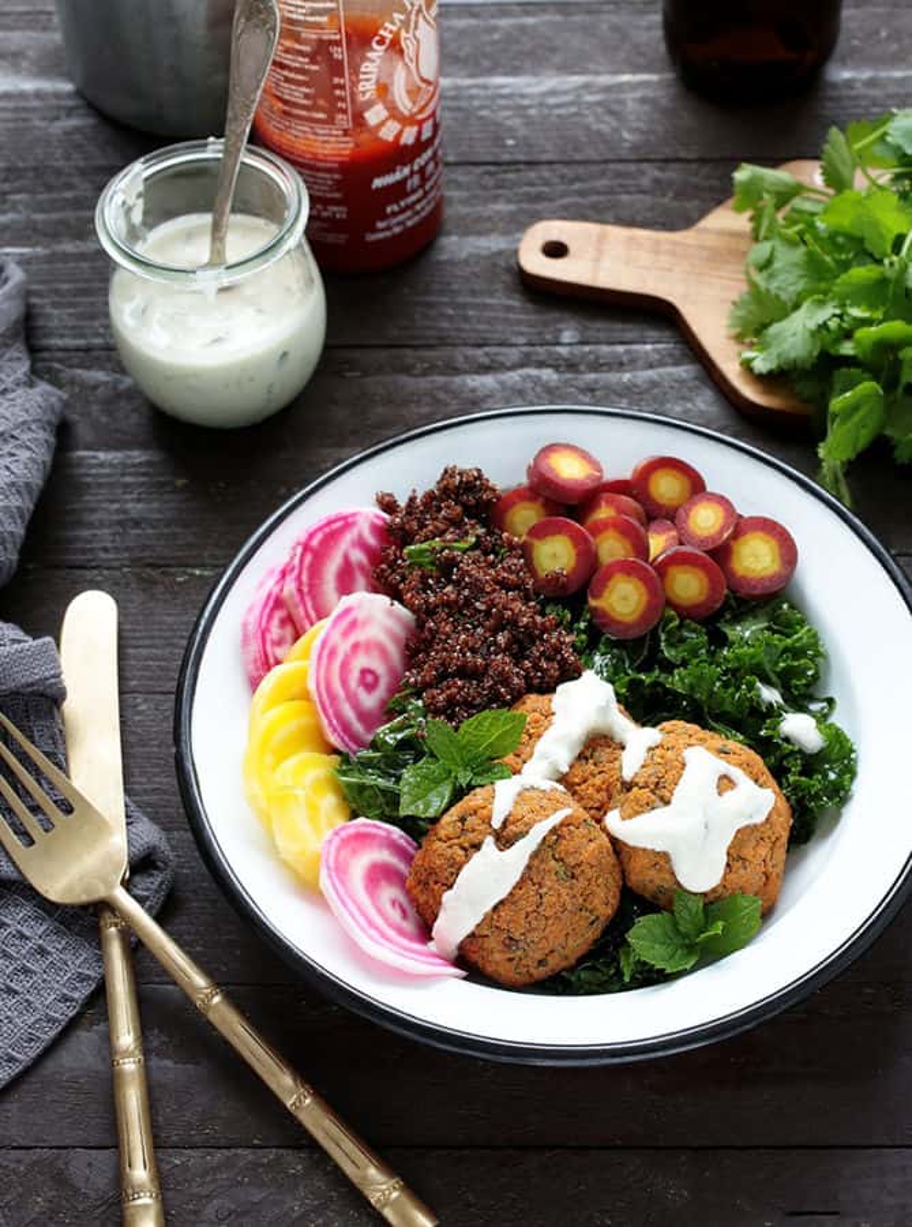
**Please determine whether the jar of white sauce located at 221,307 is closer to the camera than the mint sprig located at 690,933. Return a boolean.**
false

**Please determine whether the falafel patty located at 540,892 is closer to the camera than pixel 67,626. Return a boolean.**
true

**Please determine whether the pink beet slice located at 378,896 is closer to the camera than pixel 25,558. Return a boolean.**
true

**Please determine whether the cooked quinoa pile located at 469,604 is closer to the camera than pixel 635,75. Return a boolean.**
true

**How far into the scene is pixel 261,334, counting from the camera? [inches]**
Somewhere near 33.2 in.

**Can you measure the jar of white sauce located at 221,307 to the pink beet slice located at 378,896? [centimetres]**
Around 26.4 cm.

